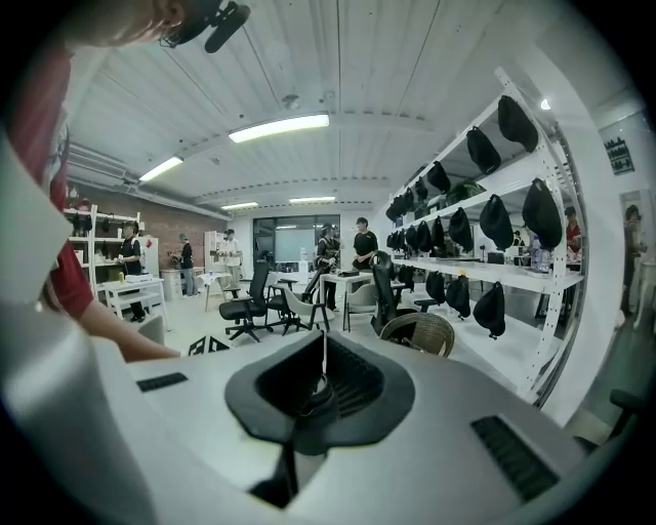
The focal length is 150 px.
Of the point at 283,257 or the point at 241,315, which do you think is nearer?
the point at 241,315

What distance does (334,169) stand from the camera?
305.9cm

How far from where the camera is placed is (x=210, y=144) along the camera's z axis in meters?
1.695

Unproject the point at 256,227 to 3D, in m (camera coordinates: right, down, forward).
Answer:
(-2.199, -0.899, 4.518)

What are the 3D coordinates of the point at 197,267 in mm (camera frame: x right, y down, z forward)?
(-4035, 347, 3953)

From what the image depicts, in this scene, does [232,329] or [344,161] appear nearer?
[232,329]

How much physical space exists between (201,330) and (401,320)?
2622mm

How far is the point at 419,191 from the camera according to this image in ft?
3.937

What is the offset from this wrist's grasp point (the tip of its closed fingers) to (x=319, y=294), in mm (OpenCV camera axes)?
(-132, 610, 2478)

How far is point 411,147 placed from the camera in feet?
6.857

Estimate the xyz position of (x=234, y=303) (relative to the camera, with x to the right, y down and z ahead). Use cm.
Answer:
(-118.6, 59.9, 174.7)

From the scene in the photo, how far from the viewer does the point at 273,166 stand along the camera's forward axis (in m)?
2.812

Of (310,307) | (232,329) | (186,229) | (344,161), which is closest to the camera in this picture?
(310,307)

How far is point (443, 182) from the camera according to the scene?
901mm

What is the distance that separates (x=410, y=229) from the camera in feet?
4.786

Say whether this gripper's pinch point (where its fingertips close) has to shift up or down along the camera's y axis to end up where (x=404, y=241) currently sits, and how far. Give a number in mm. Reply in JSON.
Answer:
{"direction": "up", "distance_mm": 218}

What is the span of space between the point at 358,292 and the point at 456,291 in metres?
1.058

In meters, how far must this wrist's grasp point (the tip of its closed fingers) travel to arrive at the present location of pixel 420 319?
1.267

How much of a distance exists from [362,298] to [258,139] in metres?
2.752

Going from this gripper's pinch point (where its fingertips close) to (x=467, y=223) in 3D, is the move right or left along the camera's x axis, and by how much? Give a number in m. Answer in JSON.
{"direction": "right", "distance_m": 0.840}

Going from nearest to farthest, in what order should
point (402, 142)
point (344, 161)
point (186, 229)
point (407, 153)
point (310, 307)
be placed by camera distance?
point (310, 307)
point (402, 142)
point (407, 153)
point (344, 161)
point (186, 229)

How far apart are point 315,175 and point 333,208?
1.376 meters

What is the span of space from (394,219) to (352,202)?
281.9 cm

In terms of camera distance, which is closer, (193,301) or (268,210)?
(193,301)

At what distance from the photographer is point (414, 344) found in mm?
1005

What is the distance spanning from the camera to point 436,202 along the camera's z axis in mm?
1290

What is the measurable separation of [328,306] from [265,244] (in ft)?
9.473
